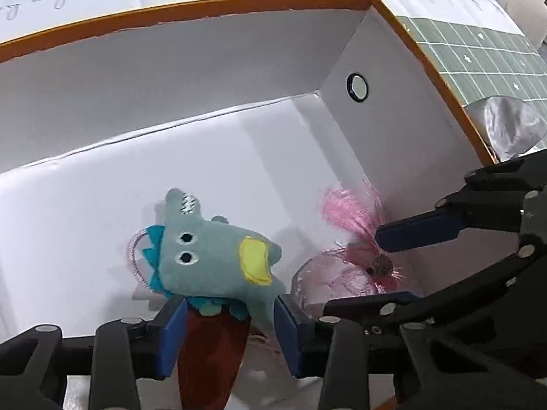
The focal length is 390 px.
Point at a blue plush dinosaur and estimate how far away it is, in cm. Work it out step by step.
Pixel: (213, 262)
Opposite edges: (195, 306), (234, 226)
Size in pixels = √((234 − 195)² + (306 − 226)²) = 89 px
Actual size ≈ 5.1 cm
Depth = focal length × actual size ÷ size in pixels = 390 × 5.1 ÷ 89 = 22.3 cm
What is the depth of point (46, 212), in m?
0.242
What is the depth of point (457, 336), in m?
0.105
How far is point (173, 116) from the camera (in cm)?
27.9
